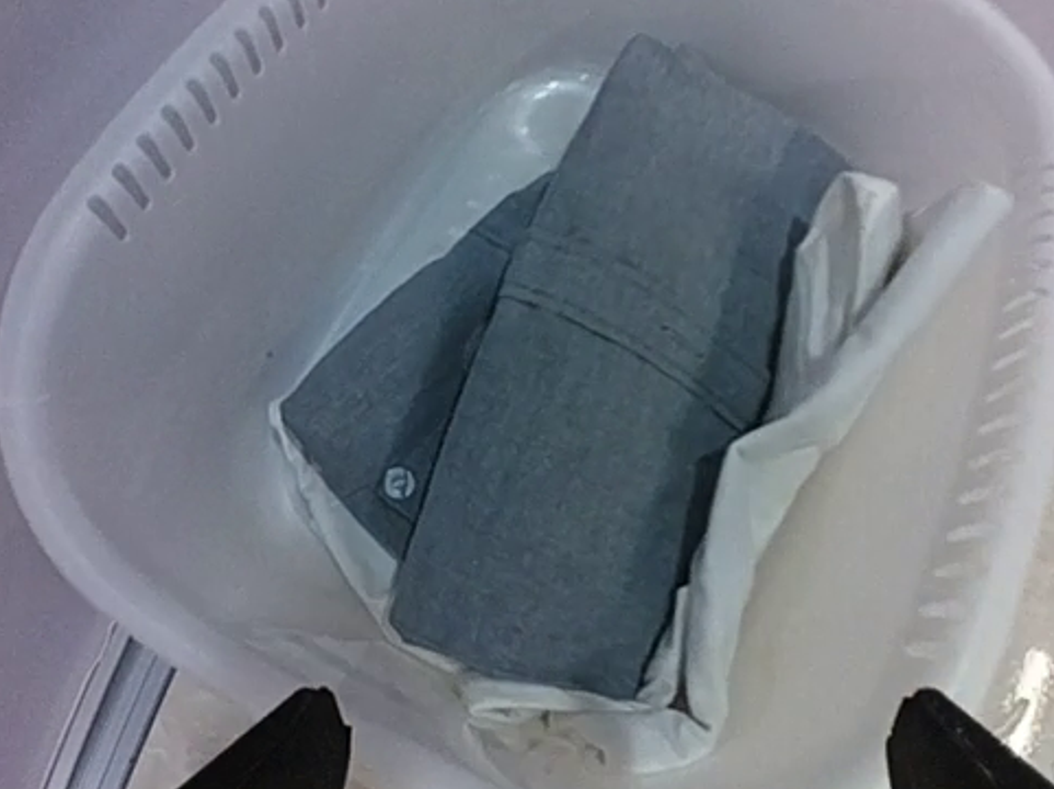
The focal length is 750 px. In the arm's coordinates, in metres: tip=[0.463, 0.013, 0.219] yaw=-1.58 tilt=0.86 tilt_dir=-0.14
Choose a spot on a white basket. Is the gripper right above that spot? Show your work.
White basket: pixel (404, 69)
Spot straight below the gripper: (547, 699)
Gap right in the image ≈ -0.071 m
Gap up in the image ≈ 0.232 m
Image right, in the arm's axes = (cos(yaw), sin(yaw)) = (cos(-1.58), sin(-1.58)) = (-0.009, -1.000)
Image up, in the arm's axes = (-sin(yaw), cos(yaw)) = (1.000, -0.009)
Move = gap right × image right + gap up × image up = -0.071 × (-0.009, -1.000) + 0.232 × (1.000, -0.009) = (0.233, 0.069) m
Target = tip + move = (0.463, 0.013) + (0.233, 0.069) = (0.696, 0.082) m
Distance to move = √(0.233² + 0.069²) = 0.243 m
Lined up (within 0.02 m)? 0.243 ≥ 0.02, so no
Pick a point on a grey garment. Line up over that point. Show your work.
Grey garment: pixel (627, 353)
Spot straight below the gripper: (547, 699)
Gap right in the image ≈ 0.024 m
Gap up in the image ≈ 0.117 m
Image right, in the arm's axes = (cos(yaw), sin(yaw)) = (cos(-1.58), sin(-1.58)) = (-0.009, -1.000)
Image up, in the arm's axes = (-sin(yaw), cos(yaw)) = (1.000, -0.009)
Move = gap right × image right + gap up × image up = 0.024 × (-0.009, -1.000) + 0.117 × (1.000, -0.009) = (0.117, -0.025) m
Target = tip + move = (0.463, 0.013) + (0.117, -0.025) = (0.580, -0.012) m
Distance to move = √(0.117² + (-0.025)²) = 0.120 m
Lined up before moving (within 0.02 m)? 0.120 ≥ 0.02, so no
